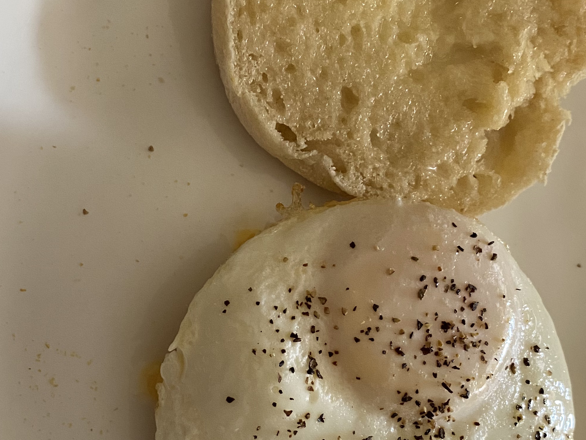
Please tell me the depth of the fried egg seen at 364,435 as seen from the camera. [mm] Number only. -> 221
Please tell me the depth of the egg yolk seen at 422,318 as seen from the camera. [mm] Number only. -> 219
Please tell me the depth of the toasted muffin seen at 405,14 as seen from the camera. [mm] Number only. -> 237
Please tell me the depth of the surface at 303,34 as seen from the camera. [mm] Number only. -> 231
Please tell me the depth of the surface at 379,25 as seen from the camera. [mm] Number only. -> 234
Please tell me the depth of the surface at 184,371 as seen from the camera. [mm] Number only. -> 222
